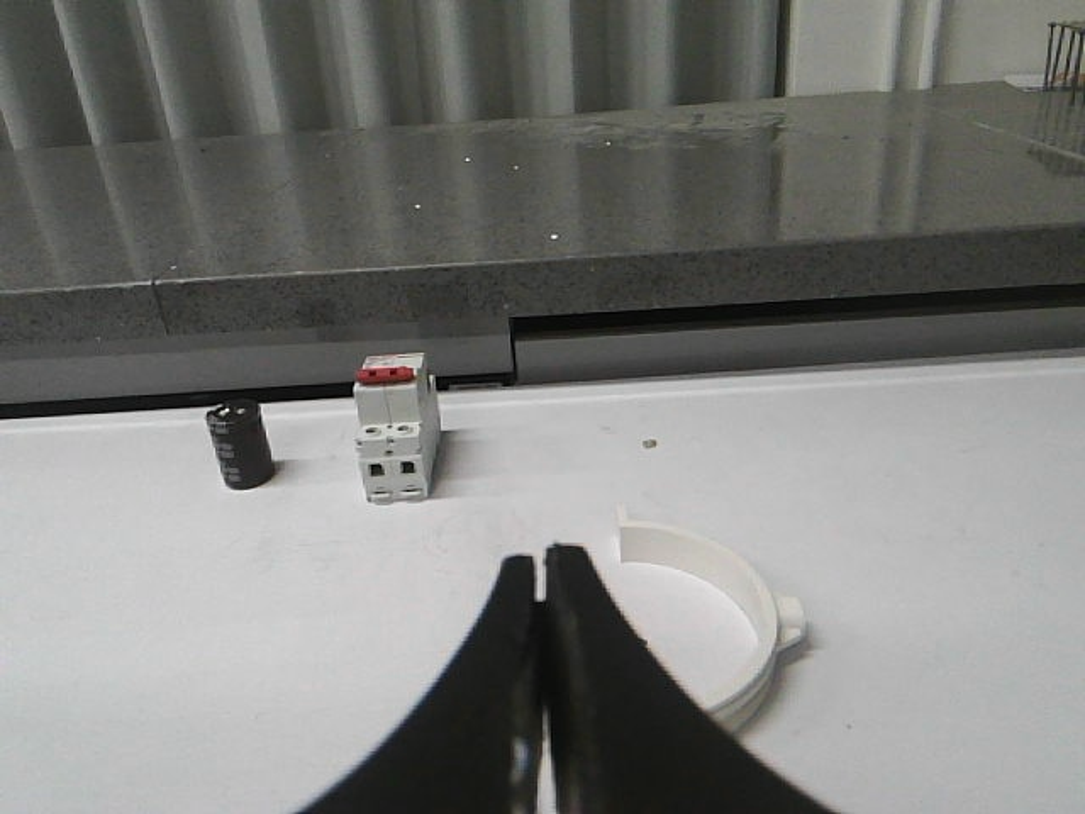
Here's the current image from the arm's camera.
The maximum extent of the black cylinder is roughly 53 millimeters.
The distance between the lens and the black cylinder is 478 millimeters.
